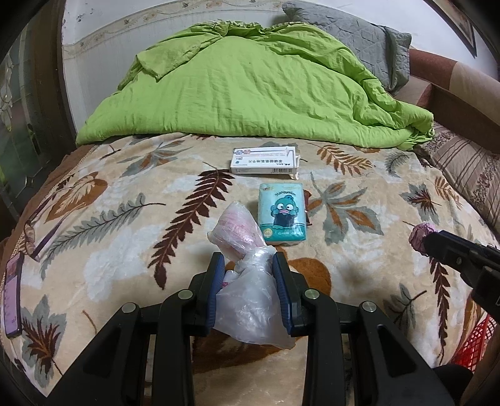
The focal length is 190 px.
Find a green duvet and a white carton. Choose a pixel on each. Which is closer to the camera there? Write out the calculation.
Green duvet: pixel (250, 91), depth ≈ 47.4 cm
White carton: pixel (264, 161), depth ≈ 31.8 cm
Depths: 31.8 < 47.4
Closer: white carton
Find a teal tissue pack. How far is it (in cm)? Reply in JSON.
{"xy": [283, 214], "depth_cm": 22.0}
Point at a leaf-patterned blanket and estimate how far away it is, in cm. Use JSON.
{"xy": [125, 250], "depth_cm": 19.6}
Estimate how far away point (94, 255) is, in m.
0.18
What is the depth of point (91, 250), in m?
0.19
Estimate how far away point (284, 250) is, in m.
0.22
